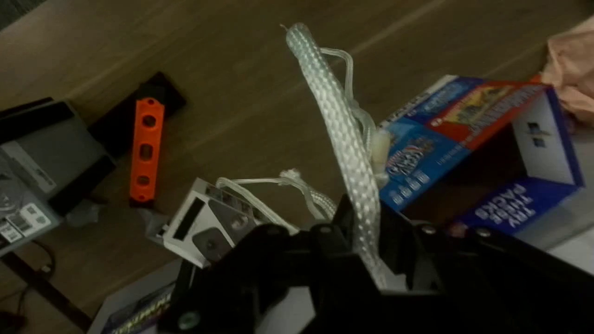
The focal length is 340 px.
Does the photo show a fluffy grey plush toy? No.
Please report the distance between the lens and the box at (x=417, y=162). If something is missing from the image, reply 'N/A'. 46.2 centimetres, roughly.
